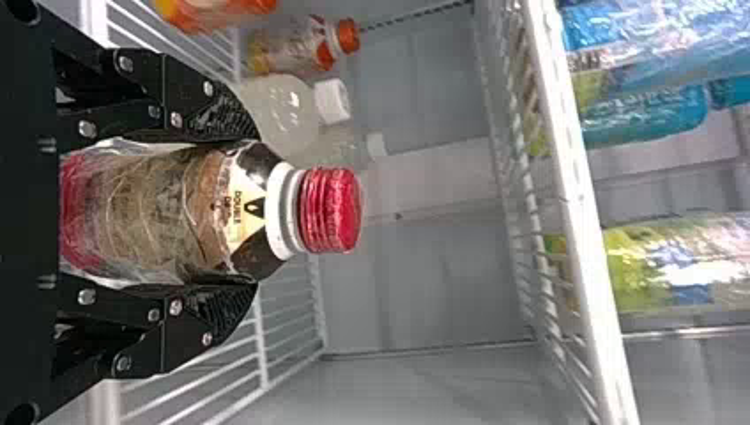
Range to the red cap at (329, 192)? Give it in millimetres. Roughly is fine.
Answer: 156
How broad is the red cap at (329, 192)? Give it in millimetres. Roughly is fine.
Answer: 26
